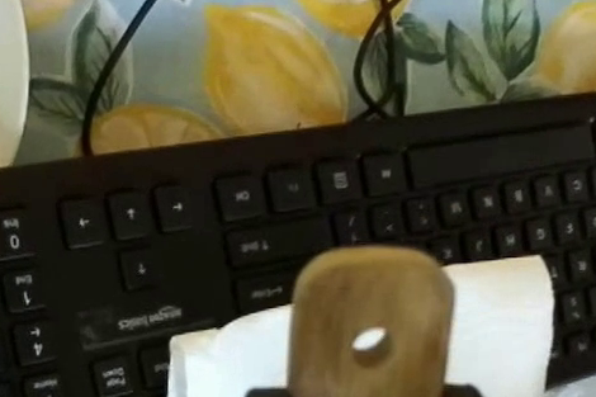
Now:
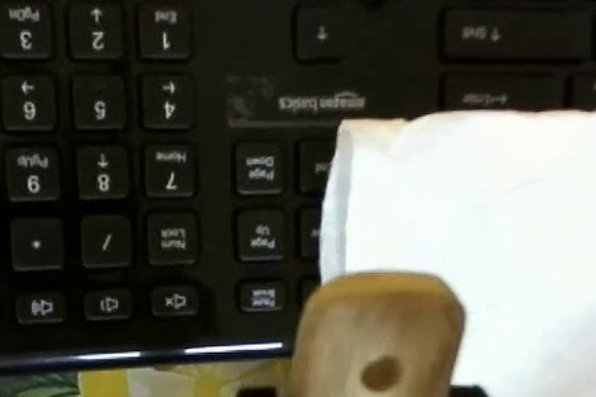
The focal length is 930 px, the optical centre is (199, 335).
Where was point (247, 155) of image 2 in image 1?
[103, 369]
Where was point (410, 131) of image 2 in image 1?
[222, 335]
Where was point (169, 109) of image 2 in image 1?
[38, 348]
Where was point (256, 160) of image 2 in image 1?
[110, 372]
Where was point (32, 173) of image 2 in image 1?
out of view
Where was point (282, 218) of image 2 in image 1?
out of view
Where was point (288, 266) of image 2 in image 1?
out of view
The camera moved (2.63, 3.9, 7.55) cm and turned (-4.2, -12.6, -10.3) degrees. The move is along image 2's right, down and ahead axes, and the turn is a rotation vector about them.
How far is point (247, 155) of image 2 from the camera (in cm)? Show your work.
Match in image 1: (103, 369)
Lens distortion: small
Corrected for the turn = (103, 369) rotated by (4.2, 12.6, 10.3) degrees = (309, 302)
Shift in y = 302 - 155 = 147 px
Pixels from centre = 302 - 335 = -33 px
Depth = (focal length × move down - pixels from centre × move ahead) / shift = (930 × 3.9 - (-33) × 7.55) / 147 = (3627 - (-249.15)) / 147 = 3876.15 / 147 = 26.4 cm
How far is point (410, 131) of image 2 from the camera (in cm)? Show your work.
Match in image 1: (222, 335)
Lens distortion: small
Corrected for the turn = (222, 335) rotated by (4.2, 12.6, 10.3) degrees = (436, 289)
Shift in y = 289 - 131 = 158 px
Pixels from centre = 289 - 335 = -46 px
Depth = (focal length × move down - pixels from centre × move ahead) / shift = (930 × 3.9 - (-46) × 7.55) / 158 = (3627 - (-347.3)) / 158 = 3974.3 / 158 = 25.2 cm
